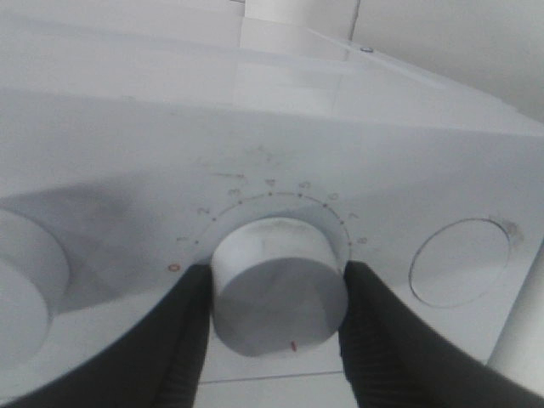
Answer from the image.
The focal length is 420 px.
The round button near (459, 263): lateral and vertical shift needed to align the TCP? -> Getting the TCP in line with the round button near (459, 263) takes 5.8cm to the right and 0.3cm up.
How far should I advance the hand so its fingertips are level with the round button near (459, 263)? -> The approach depth from the fingertips to the round button near (459, 263) is about 1.3cm.
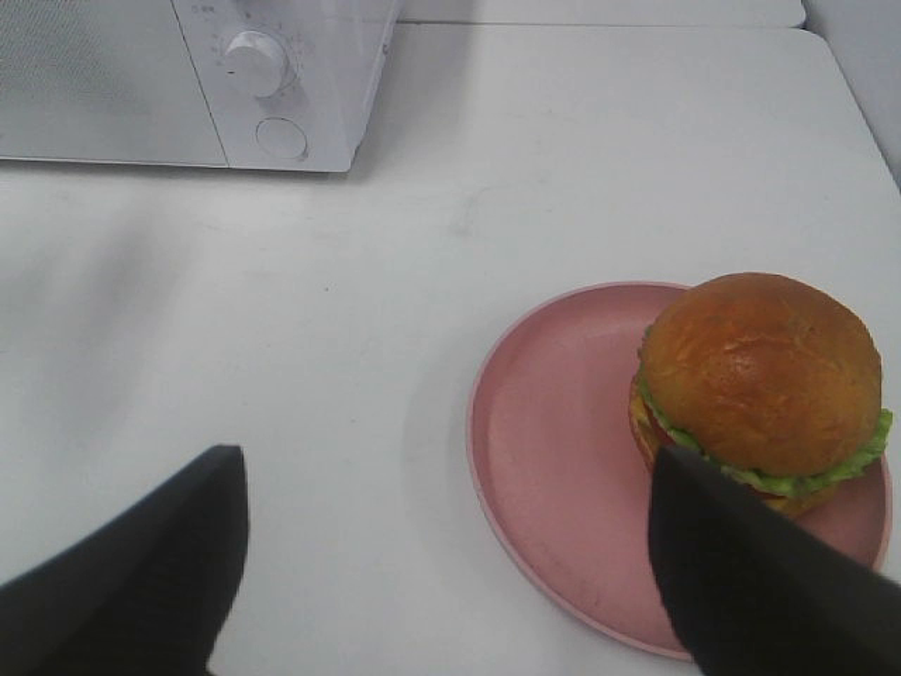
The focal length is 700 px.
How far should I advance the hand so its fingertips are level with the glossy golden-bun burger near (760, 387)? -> The approach depth from the fingertips to the glossy golden-bun burger near (760, 387) is about 16.6cm.
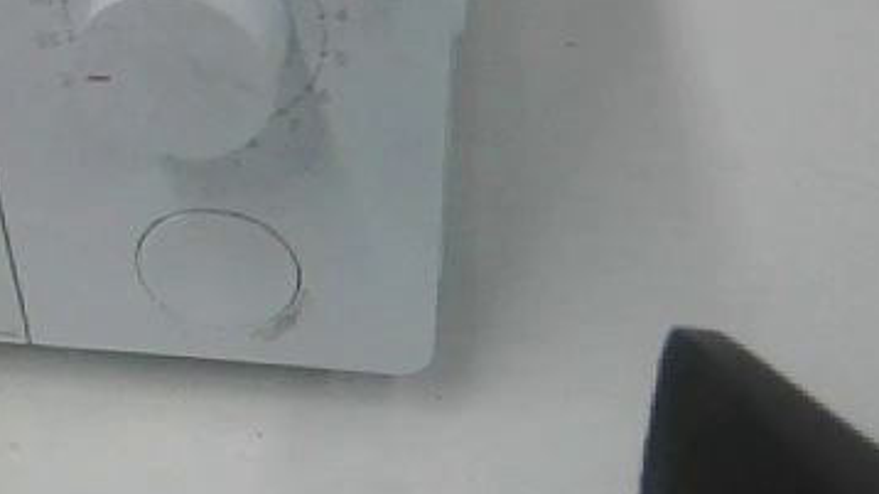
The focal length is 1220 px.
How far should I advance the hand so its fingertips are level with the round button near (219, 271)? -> The approach depth from the fingertips to the round button near (219, 271) is about 13.2cm.
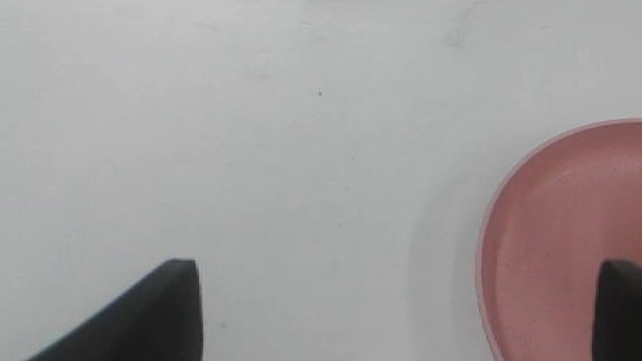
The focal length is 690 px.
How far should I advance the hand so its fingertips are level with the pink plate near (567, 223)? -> The approach depth from the fingertips to the pink plate near (567, 223) is about 24.7cm.
